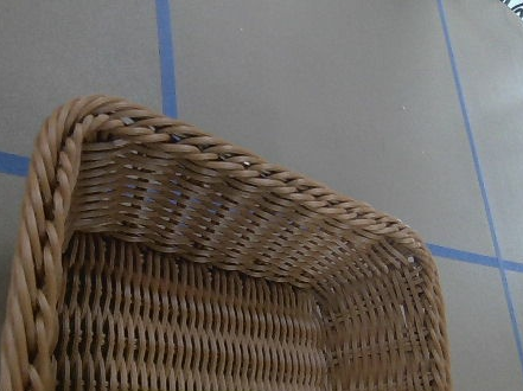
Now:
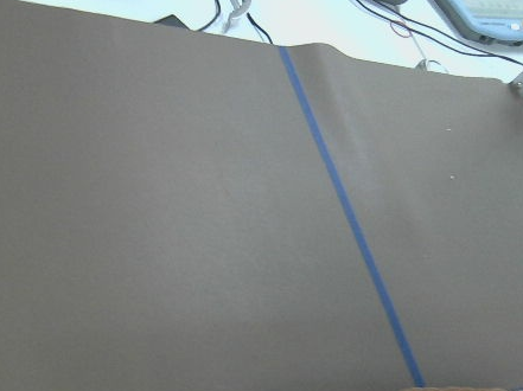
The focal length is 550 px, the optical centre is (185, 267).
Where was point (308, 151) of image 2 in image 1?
out of view
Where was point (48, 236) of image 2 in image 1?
out of view
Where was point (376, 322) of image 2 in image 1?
[138, 66]
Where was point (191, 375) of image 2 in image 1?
out of view
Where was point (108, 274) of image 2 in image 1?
out of view
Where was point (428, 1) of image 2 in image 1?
out of view
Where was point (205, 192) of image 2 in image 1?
out of view
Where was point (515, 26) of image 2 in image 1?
out of view
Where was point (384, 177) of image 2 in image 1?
out of view
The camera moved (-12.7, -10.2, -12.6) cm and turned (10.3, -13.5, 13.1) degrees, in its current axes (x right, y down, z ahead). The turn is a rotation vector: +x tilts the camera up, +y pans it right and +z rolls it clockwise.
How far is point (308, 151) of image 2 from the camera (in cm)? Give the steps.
Same point in image 1: out of view, so can't triangulate
Estimated depth ≈ 52.9 cm
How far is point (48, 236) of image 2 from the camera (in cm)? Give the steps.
Same point in image 1: out of view, so can't triangulate
Estimated depth ≈ 38.7 cm
